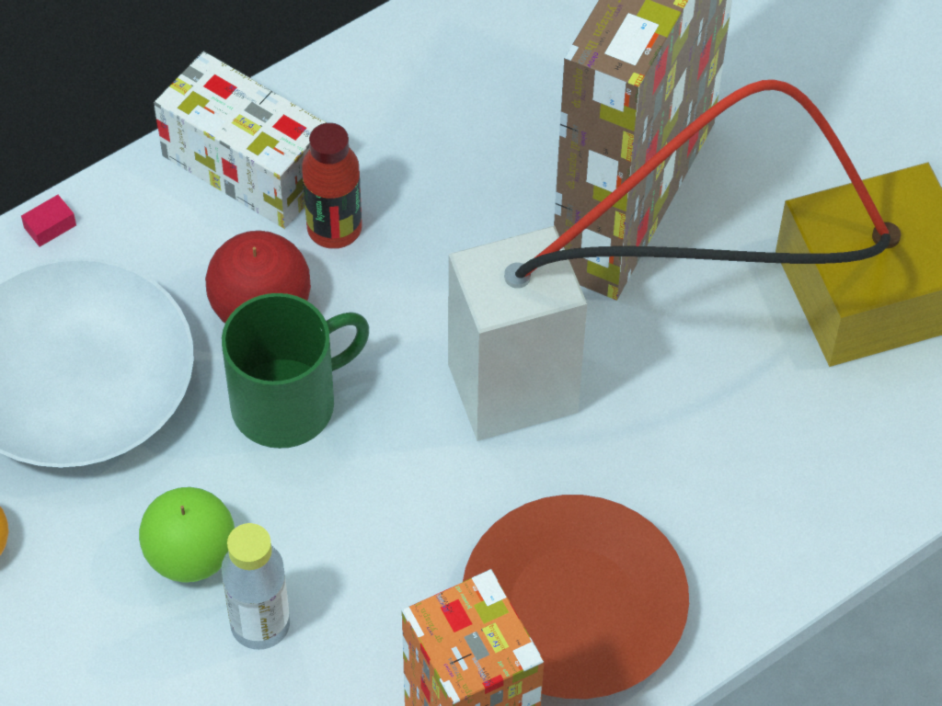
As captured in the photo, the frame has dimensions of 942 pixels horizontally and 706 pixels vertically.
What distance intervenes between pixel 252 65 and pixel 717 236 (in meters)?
0.837

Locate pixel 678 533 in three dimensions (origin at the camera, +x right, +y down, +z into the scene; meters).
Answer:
(0.155, 0.135, 1.969)

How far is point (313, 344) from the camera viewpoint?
2.004 metres

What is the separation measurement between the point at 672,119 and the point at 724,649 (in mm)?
402

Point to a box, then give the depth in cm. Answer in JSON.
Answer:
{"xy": [236, 137], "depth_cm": 206.7}

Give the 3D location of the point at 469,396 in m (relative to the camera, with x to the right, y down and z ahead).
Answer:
(-0.001, 0.033, 1.986)

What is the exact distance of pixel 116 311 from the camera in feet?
6.738

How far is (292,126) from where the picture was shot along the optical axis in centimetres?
207.3

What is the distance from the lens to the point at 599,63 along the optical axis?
1.851m

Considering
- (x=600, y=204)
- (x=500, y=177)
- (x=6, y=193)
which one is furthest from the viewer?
(x=6, y=193)

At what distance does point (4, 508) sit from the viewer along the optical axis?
1.975 m

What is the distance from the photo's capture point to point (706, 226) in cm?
211.5

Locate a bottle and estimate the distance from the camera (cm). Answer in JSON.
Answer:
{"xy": [331, 187], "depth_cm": 203.0}

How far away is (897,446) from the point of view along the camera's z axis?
201.0 cm

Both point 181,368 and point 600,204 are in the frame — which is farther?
point 181,368

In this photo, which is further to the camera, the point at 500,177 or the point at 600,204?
the point at 500,177

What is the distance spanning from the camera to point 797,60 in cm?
220.5

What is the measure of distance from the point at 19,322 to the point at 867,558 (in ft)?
2.214

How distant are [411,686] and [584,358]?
0.363 m
